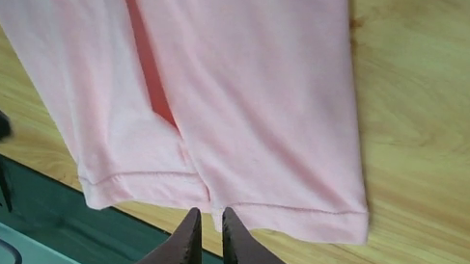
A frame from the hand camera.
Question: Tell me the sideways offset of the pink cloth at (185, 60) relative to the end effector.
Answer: Left 1.5cm

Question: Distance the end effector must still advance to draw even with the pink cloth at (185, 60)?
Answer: 9.6cm

